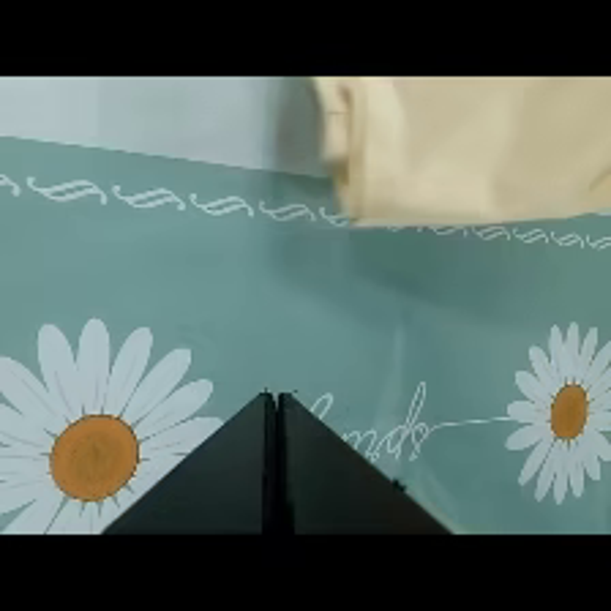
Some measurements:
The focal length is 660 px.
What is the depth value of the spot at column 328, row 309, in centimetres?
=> 33.5cm
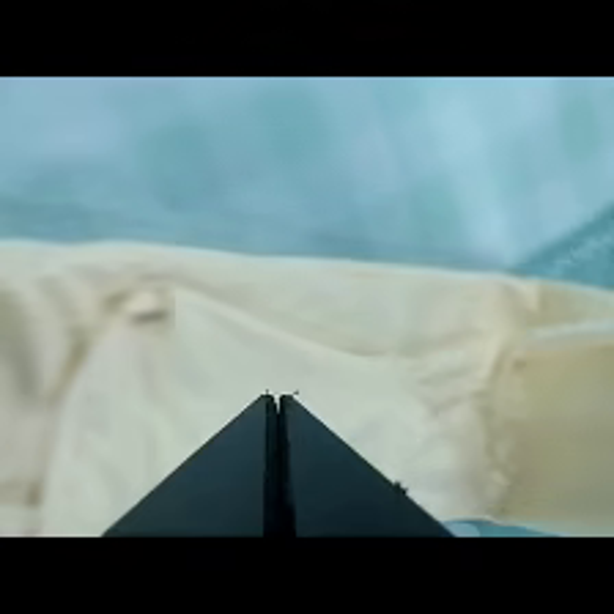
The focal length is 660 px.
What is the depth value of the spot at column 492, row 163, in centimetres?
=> 45.8cm
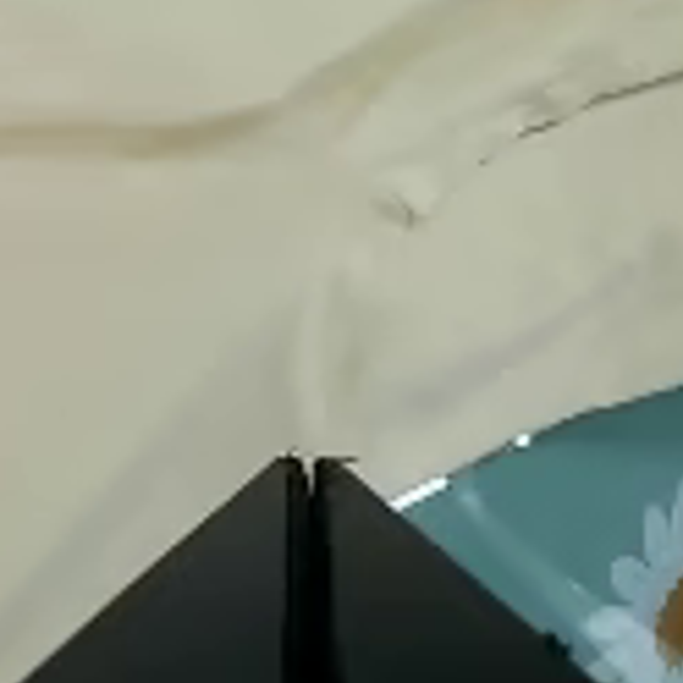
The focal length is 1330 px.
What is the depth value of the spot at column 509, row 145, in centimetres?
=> 37.4cm
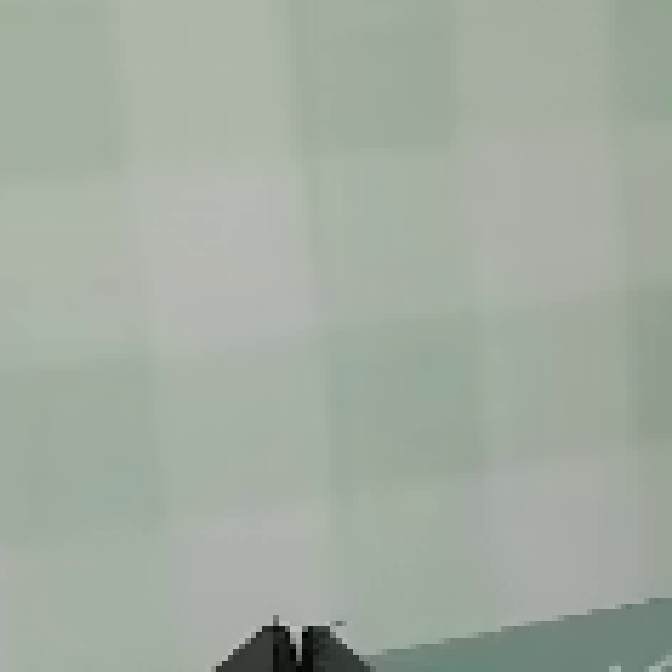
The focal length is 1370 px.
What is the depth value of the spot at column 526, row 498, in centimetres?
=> 33.2cm
